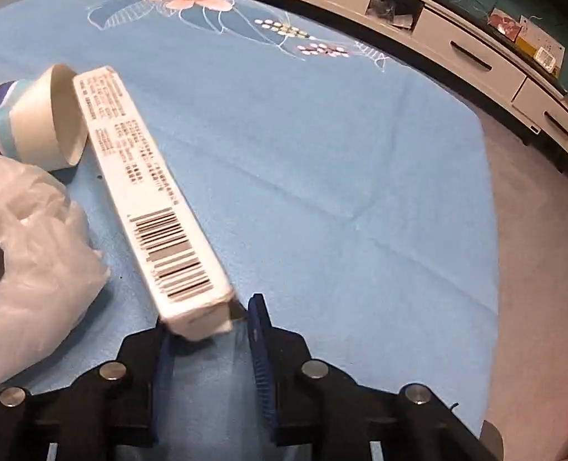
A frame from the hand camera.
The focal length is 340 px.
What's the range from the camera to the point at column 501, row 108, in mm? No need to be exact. roughly 1418 millimeters
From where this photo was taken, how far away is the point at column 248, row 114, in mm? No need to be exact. roughly 205 millimeters
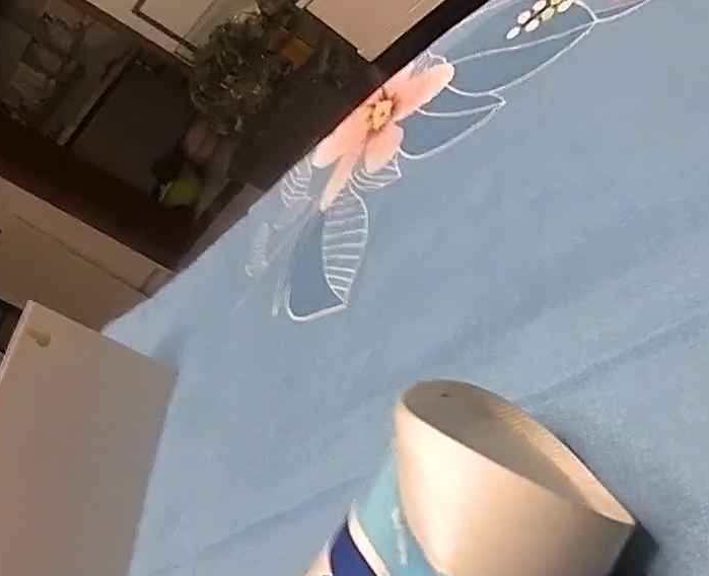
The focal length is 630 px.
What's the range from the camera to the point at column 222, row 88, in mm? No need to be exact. roughly 1860 millimeters
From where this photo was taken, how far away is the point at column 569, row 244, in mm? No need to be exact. roughly 178 millimeters
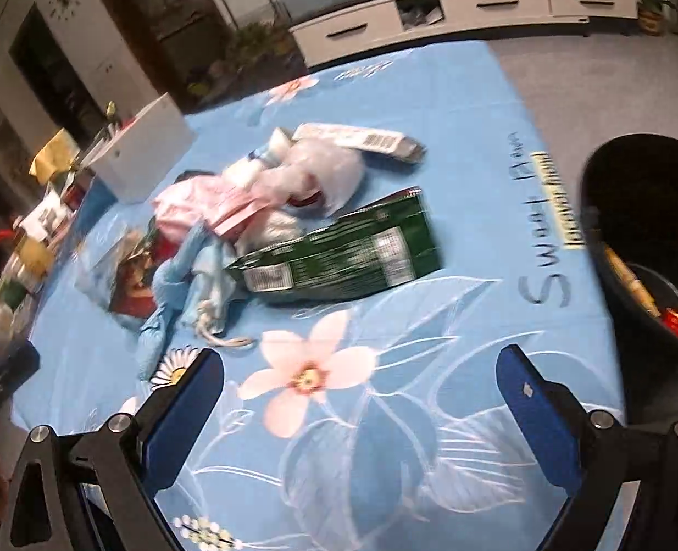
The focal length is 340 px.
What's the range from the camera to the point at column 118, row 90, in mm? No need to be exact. roughly 2271 millimeters
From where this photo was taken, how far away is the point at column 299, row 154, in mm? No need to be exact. roughly 259 millimeters
